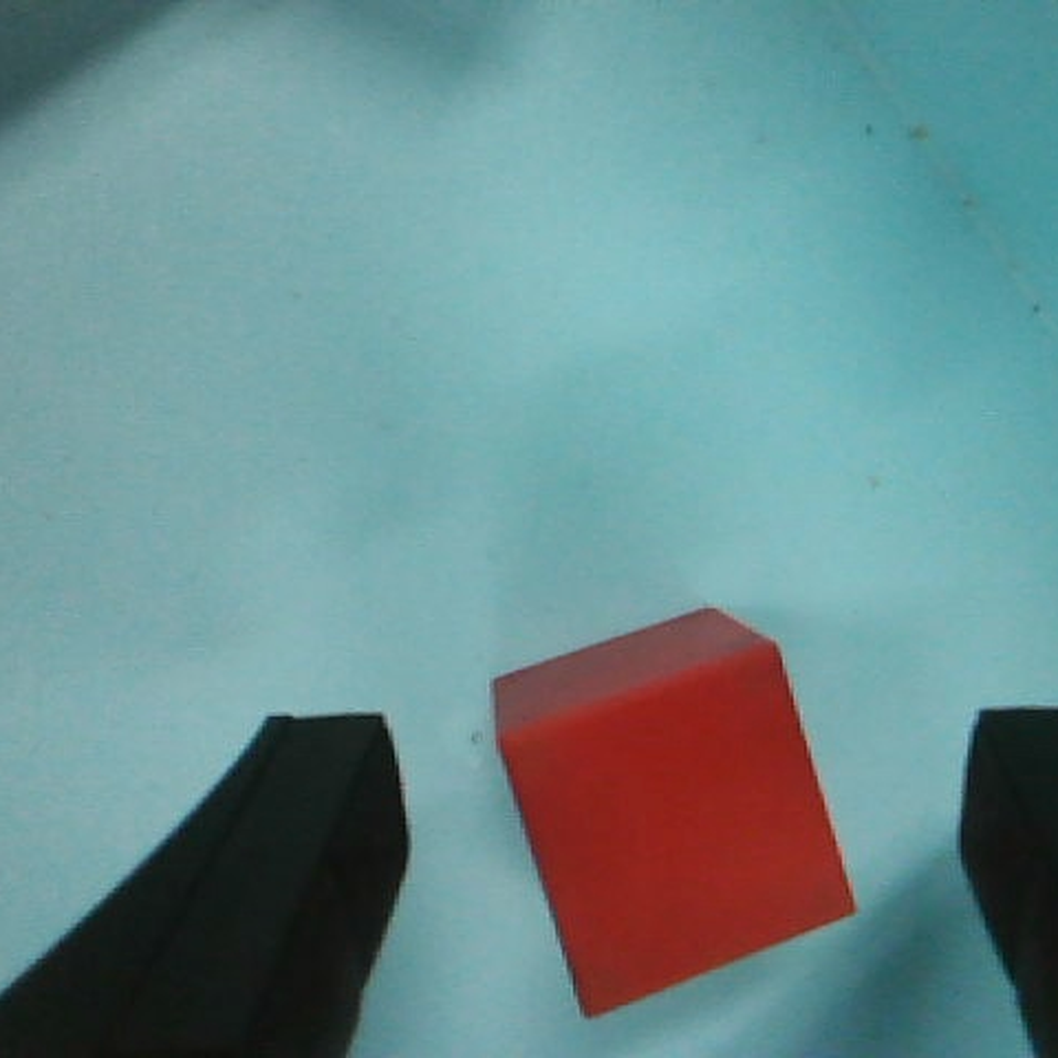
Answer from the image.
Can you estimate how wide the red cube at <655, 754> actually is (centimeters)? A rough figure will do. 4 cm
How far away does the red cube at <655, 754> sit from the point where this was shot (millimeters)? 135 mm
